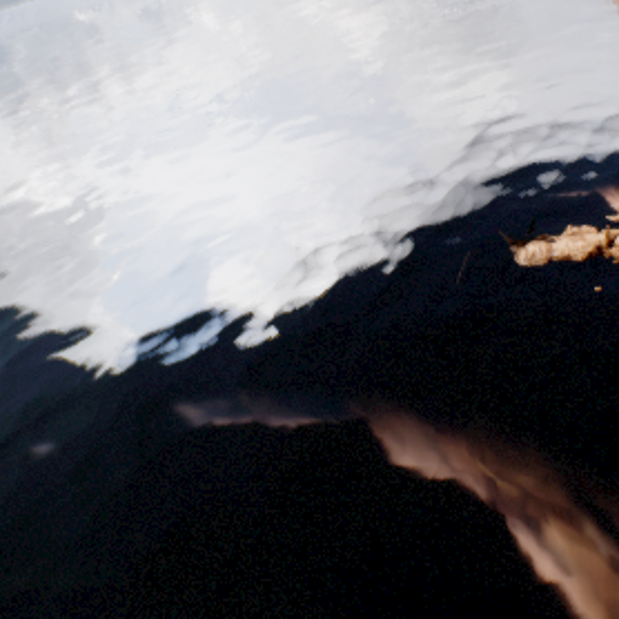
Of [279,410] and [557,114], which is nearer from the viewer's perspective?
[279,410]

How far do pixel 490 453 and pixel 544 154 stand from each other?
105ft

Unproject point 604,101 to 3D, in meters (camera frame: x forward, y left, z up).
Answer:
(61.87, -27.51, 19.30)

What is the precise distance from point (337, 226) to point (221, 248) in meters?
9.99

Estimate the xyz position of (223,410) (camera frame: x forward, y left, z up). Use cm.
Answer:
(4224, 460, -525)

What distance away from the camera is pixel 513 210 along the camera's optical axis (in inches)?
1991

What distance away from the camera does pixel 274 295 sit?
5096 centimetres

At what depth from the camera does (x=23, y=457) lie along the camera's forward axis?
44.6m

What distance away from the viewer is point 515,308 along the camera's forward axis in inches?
1630

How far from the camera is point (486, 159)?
2323 inches

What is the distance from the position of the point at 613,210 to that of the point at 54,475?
37.8 metres

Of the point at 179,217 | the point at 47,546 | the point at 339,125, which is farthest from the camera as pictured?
the point at 339,125

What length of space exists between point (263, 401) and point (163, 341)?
1161 centimetres

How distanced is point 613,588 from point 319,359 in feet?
67.4

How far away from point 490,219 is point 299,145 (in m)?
30.7

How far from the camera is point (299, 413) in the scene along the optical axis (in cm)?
3999

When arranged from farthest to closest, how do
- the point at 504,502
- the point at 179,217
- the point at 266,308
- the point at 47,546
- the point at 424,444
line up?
1. the point at 179,217
2. the point at 266,308
3. the point at 47,546
4. the point at 424,444
5. the point at 504,502

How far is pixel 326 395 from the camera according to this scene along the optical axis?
1595 inches

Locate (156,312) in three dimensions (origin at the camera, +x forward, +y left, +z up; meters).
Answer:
(53.89, 10.87, 0.21)

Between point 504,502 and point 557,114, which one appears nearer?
point 504,502

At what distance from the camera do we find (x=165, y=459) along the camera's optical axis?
1592 inches

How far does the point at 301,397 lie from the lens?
4100 centimetres

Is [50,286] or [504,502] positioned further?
[50,286]
